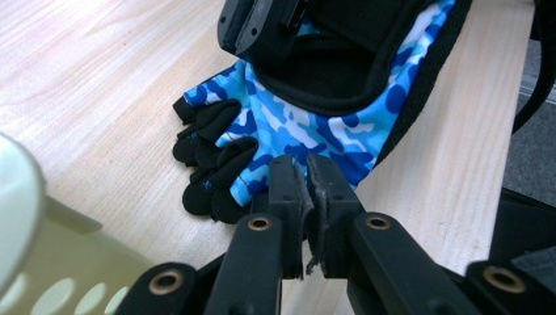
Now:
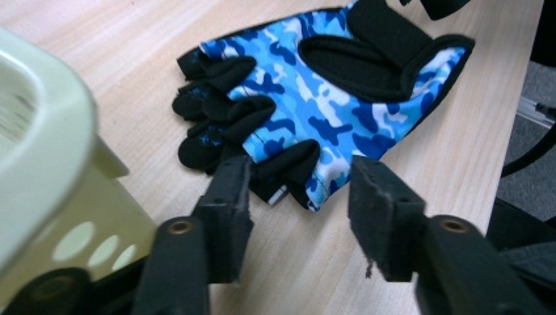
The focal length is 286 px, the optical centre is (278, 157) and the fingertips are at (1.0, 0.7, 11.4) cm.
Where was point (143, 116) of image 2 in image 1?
[137, 153]
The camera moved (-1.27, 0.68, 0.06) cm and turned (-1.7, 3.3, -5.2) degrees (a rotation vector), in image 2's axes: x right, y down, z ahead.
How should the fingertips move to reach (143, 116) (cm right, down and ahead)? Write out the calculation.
Match in image 1: (137, 153)
Lens distortion: small
Corrected for the turn = (137, 153) rotated by (1.7, -3.3, 5.2) degrees = (117, 130)
Disparity in x = 117 - 143 = -26 px
Pixels from centre = 117 - 278 = -161 px
Depth = (focal length * move right - pixels from centre * move ahead) / disparity = (286 * (-1.27) - (-161) * 0.06) / (-26) = (-363.22 - (-9.66)) / (-26) = -353.56 / (-26) = 13.6 cm
Right of the camera = (x - centre x) * depth / focal length = (143 - 278) * 13.6 / 286 = -6.4 cm
Down from the camera = (y - centre y) * depth / focal length = (116 - 157) * 13.6 / 286 = -1.9 cm
From the fingertips = (right, down, depth) - fingertips = (-6.4, -1.9, 13.6) - (1.0, 0.7, 11.4) = (-7.4, -2.6, 2.2) cm
Would closing now pinch that exact spot? no
